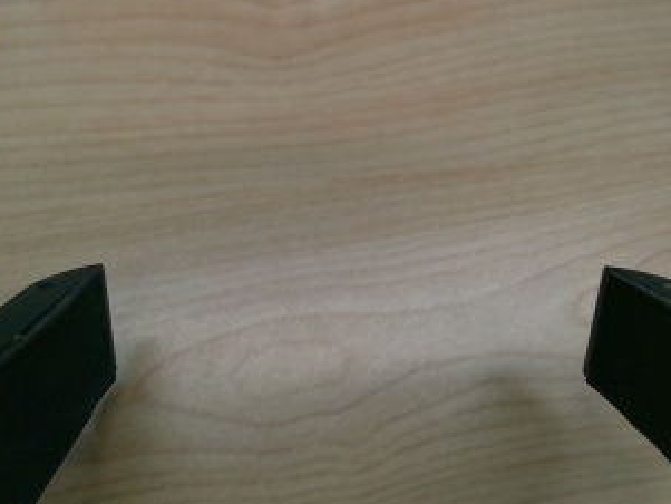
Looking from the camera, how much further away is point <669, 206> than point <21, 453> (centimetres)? ~7.7 centimeters
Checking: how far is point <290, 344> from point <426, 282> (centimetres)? ~3.6 centimeters
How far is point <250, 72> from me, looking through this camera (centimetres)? ~14.4 centimeters
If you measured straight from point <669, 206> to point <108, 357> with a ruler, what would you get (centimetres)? ~14.4 centimeters
